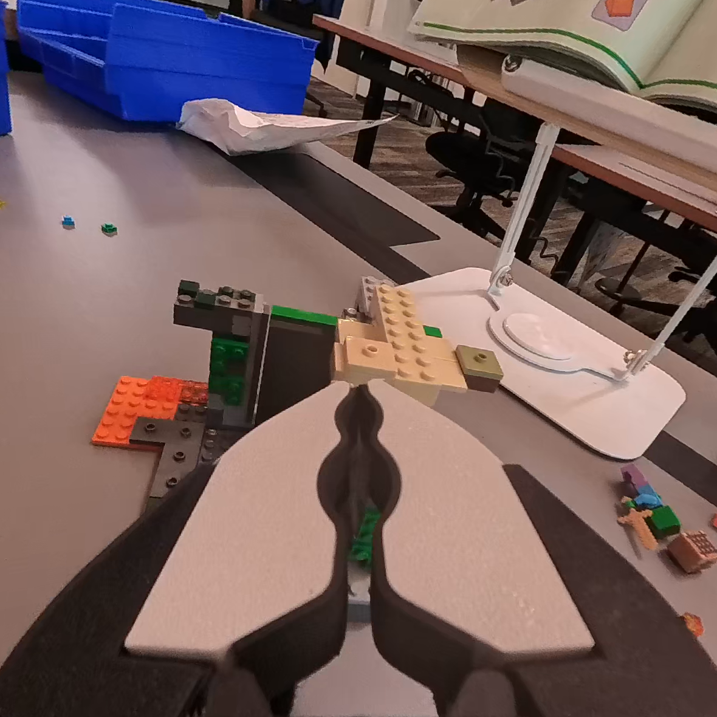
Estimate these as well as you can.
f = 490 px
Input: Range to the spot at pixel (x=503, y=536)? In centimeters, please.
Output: 7.6
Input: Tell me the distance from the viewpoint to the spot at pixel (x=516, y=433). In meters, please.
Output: 0.309
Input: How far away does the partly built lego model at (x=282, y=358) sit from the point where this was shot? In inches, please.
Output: 9.0
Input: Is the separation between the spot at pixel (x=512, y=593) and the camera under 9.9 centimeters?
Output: yes
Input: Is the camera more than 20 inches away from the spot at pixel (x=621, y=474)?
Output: no
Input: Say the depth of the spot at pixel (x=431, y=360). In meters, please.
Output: 0.168
